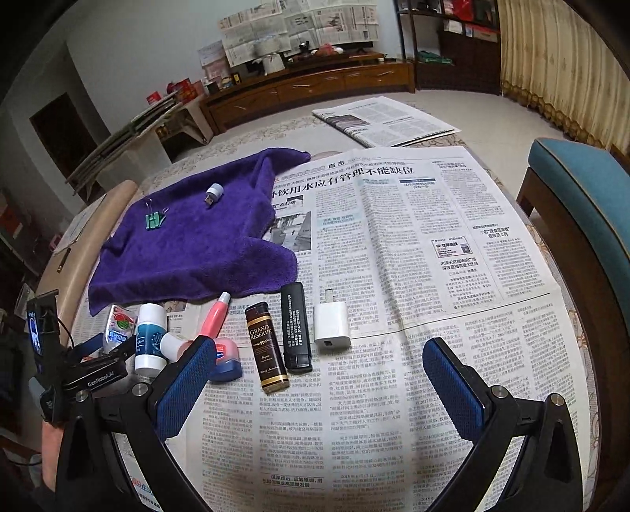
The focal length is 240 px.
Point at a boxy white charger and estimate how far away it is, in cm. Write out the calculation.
Pixel: (332, 325)
Opposite edges: (313, 321), (347, 318)
Span in the image = sqrt((347 - 313)^2 + (321 - 318)^2) = 34 px
Actual span ≈ 2.5 cm
Distance = focal length * actual span / span in the image = 240 * 2.5 / 34 = 17.6 cm
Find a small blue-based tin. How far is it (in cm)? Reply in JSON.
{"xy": [225, 357], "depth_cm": 17.7}
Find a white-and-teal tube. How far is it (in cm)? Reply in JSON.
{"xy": [150, 335], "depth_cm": 19.2}
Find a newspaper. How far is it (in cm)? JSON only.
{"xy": [414, 276], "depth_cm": 19.9}
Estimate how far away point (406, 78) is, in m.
1.447
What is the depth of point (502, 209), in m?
0.219
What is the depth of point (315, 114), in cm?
46.0
